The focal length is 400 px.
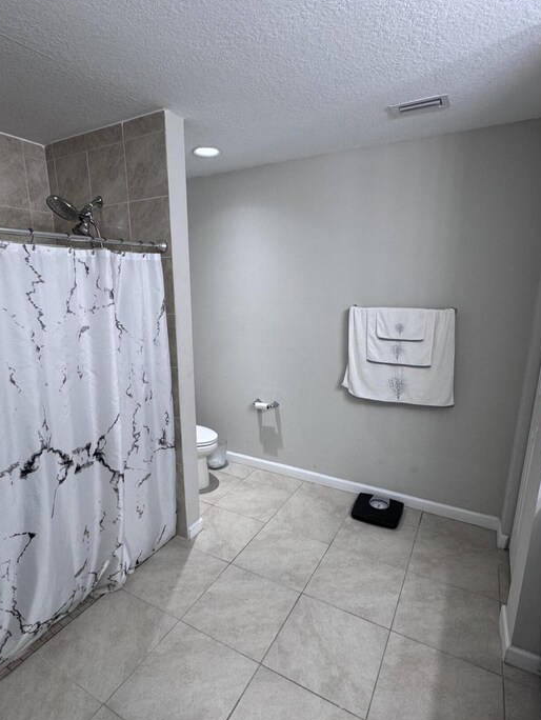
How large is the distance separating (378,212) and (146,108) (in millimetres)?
1337

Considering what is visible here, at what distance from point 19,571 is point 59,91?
1.88 meters

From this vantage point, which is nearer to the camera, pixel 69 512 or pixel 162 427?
pixel 69 512

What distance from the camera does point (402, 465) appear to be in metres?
2.57

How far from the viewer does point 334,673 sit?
4.93 ft

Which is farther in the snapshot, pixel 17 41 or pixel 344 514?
pixel 344 514

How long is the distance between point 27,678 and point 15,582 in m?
0.36

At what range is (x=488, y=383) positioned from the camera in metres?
2.26

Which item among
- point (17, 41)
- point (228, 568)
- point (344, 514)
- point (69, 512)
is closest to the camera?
point (17, 41)

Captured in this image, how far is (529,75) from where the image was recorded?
157 centimetres

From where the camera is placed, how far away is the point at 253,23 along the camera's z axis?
124 cm

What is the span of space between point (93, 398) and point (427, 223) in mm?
1951

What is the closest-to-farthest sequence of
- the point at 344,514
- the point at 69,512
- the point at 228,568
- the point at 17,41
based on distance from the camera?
1. the point at 17,41
2. the point at 69,512
3. the point at 228,568
4. the point at 344,514

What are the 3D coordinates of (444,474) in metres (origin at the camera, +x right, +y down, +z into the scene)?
(1.05, 0.69, 2.45)

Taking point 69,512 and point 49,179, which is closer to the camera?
point 69,512

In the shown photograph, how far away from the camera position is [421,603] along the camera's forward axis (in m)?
1.84

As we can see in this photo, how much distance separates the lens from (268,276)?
278 cm

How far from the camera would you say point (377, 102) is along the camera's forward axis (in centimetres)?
179

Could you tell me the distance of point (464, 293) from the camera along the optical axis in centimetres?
225

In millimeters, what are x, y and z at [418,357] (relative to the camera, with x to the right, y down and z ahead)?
(853, -13, 2372)

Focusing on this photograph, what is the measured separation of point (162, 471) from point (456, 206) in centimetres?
209

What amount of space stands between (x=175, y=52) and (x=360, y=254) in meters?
1.46

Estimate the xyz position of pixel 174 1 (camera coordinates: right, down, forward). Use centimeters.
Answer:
(-27, -99, 113)
